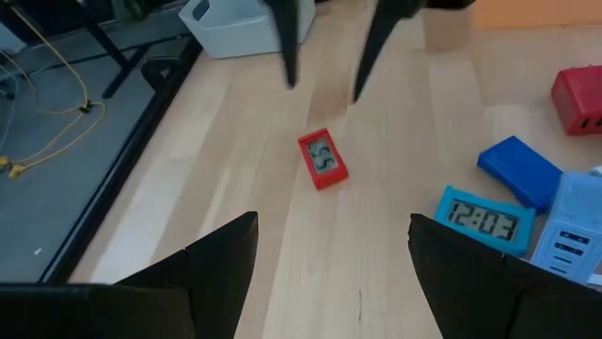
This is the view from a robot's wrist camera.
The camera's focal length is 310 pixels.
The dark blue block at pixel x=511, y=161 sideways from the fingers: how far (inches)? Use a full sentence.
Measured left/right from the fingertips, the dark blue block at pixel x=511, y=161 sits 6.2 in to the right.

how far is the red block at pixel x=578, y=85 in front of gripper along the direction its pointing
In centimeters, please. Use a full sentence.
Along the tool axis, the red block at pixel x=578, y=85 sits beyond the tool tip by 16.9 cm.

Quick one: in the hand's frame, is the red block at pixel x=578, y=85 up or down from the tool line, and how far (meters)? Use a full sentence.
The gripper's vertical error to the red block at pixel x=578, y=85, expressed in its own frame, is 0.038 m up.

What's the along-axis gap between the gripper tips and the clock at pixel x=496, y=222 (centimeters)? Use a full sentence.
Measured along the approach axis, the fingertips are short of the clock at pixel x=496, y=222 by 10.1 cm.

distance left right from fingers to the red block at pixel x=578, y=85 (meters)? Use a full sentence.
Measured sideways from the fingers, the position of the red block at pixel x=578, y=85 is 0.221 m to the right.

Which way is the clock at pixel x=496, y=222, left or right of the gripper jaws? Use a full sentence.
Relative to my fingers, the clock at pixel x=496, y=222 is on my right.

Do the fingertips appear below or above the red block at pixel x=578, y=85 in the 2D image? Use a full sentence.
The fingertips appear below the red block at pixel x=578, y=85 in the 2D image.

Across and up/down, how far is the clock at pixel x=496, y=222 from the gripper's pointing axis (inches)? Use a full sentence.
To center the clock at pixel x=496, y=222 on the tool axis, the gripper moves 5.2 in to the right and 2.2 in down.

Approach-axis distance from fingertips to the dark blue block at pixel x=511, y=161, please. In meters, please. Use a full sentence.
Only counting the approach direction, the dark blue block at pixel x=511, y=161 is forward of the fingertip plane by 0.137 m.

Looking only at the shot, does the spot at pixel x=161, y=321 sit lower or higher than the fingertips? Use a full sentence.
In the shot, the spot at pixel x=161, y=321 appears lower than the fingertips.

